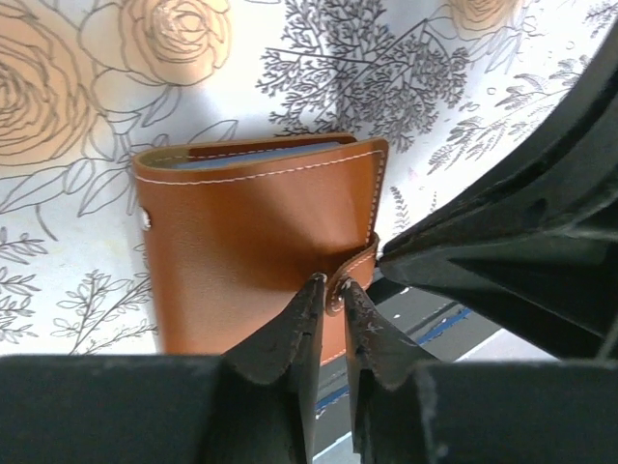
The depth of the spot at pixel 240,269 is 5 inches.
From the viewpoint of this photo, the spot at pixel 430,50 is 6 inches away.
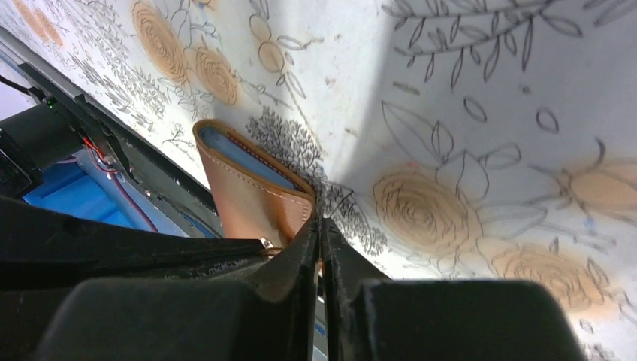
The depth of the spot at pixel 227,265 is 6 inches.
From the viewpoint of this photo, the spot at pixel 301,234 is 5 inches away.
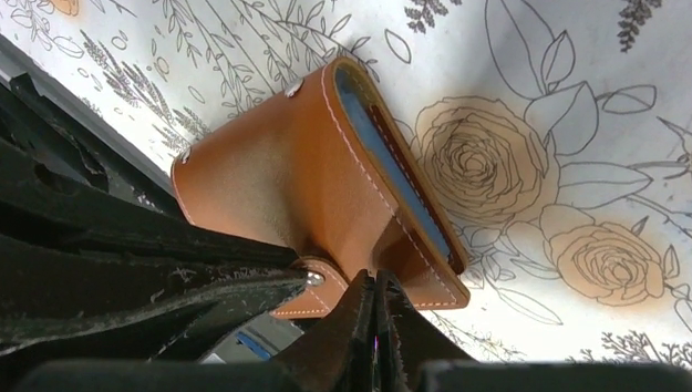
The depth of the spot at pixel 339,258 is 6 inches.
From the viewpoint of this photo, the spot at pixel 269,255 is 6 inches away.
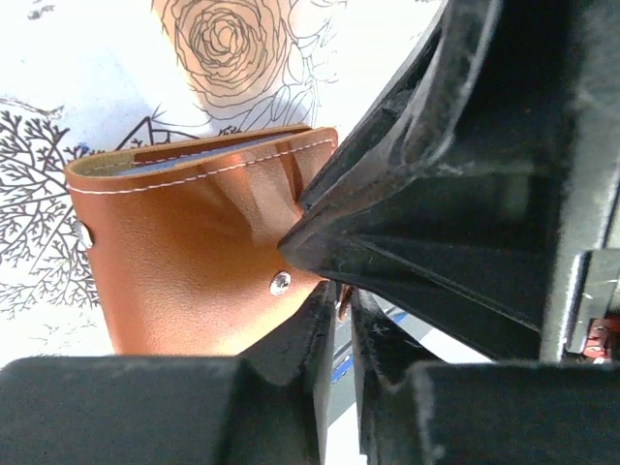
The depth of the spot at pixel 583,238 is 2 inches.
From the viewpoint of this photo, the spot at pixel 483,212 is 3 inches away.
